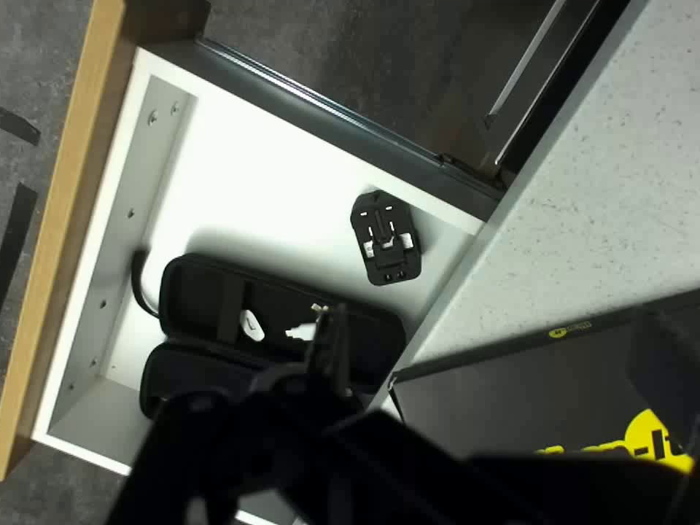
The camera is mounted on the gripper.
I'd like to know which is nearer the camera: the black adapter seen at <386, 239> or the spot at <52, 88>. Answer in a sentence. Answer: Looking at the black adapter seen at <386, 239> and the spot at <52, 88>, what sits nearer the lens is the black adapter seen at <386, 239>.
Quick one: the spot at <413, 39> or the spot at <280, 119>, which is farther out from the camera? Answer in a sentence. Answer: When the spot at <280, 119> and the spot at <413, 39> are compared by camera distance, the farther is the spot at <413, 39>.
how far apart the spot at <52, 88> and the spot at <413, 39>
No need to be exact. Answer in a sentence. Answer: The straight-line distance between the spot at <52, 88> and the spot at <413, 39> is 799 millimeters.
How much is the distance from the spot at <168, 43> to the spot at <70, 475>? No need to be exact. Answer in a sentence. Answer: Taking depth into account, the spot at <168, 43> and the spot at <70, 475> are 1743 millimeters apart.
what is distance of the spot at <168, 43> to the camera
No need to be exact. Answer in a sentence. Answer: In this image, the depth of the spot at <168, 43> is roughly 396 millimeters.
camera to the spot at <70, 475> distance pls
No need to be exact. Answer in a sentence. Answer: Measured from the camera, the spot at <70, 475> is 1737 millimeters away.
